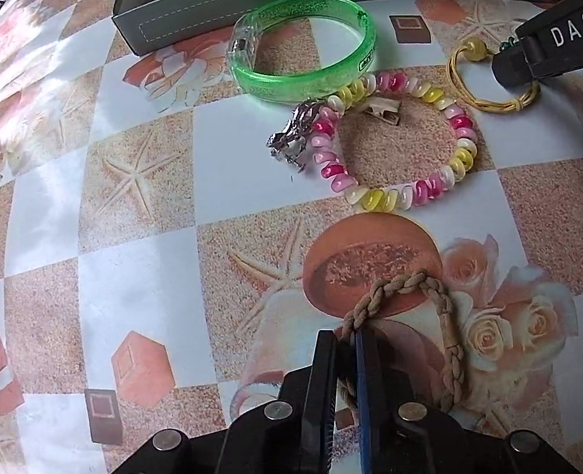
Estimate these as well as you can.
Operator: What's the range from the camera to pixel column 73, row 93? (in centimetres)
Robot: 19
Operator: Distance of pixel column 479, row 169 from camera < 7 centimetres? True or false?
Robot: false
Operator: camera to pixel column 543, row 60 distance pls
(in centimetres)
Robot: 11
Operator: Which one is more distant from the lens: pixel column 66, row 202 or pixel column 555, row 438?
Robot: pixel column 66, row 202
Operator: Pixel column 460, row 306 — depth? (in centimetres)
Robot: 12
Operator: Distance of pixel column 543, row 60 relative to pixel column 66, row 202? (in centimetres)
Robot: 23
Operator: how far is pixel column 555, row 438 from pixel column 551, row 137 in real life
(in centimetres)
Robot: 14
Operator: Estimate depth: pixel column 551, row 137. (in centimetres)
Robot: 14
